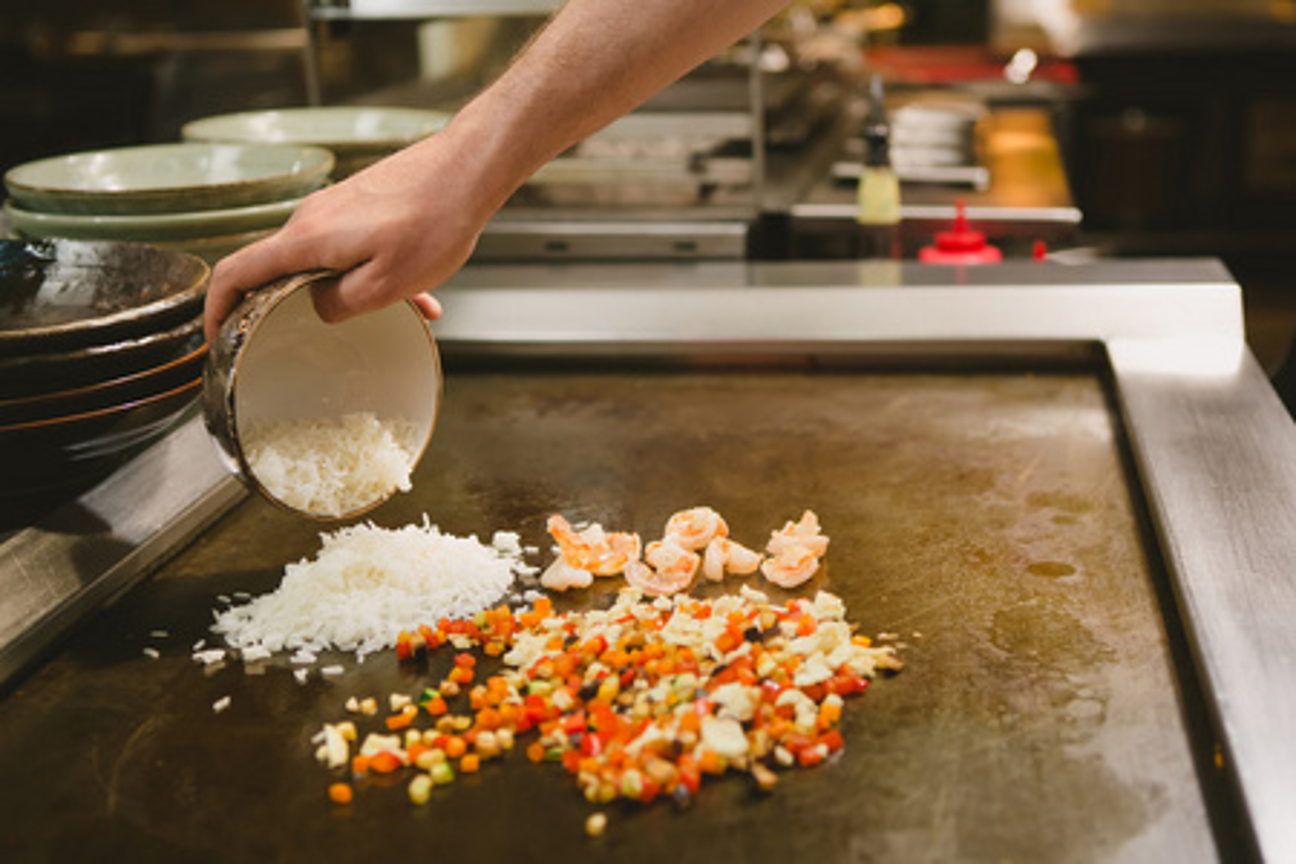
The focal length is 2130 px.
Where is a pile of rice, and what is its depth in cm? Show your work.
Position in the image: (375, 588)
Opposite edges: (214, 629), (519, 554)
Span in pixels = sqrt((519 - 214)^2 + (629 - 554)^2) = 314 px
Physical span: about 16.2 cm
Depth = focal length * physical span / span in pixels = 2130 * 16.2 / 314 = 109.9 cm
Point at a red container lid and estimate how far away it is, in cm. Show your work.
Position in the image: (960, 246)
Opposite edges: (920, 249), (1000, 252)
Span in pixels = sqrt((1000 - 920)^2 + (252 - 249)^2) = 80 px
Physical span: about 6.2 cm
Depth = focal length * physical span / span in pixels = 2130 * 6.2 / 80 = 165.1 cm
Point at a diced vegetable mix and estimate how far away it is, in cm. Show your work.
Position in the image: (623, 698)
Opposite edges: (324, 732), (900, 663)
Span in pixels = sqrt((900 - 324)^2 + (732 - 663)^2) = 580 px
Physical span: about 27.4 cm
Depth = focal length * physical span / span in pixels = 2130 * 27.4 / 580 = 100.6 cm
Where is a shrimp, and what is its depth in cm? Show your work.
Position in the image: (594, 548)
Opposite edges: (551, 534), (635, 560)
Span in pixels = sqrt((635 - 551)^2 + (560 - 534)^2) = 88 px
Physical span: about 4.6 cm
Depth = focal length * physical span / span in pixels = 2130 * 4.6 / 88 = 111.3 cm
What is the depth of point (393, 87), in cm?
182.4
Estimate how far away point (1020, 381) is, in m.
1.387
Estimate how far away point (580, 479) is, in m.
1.249
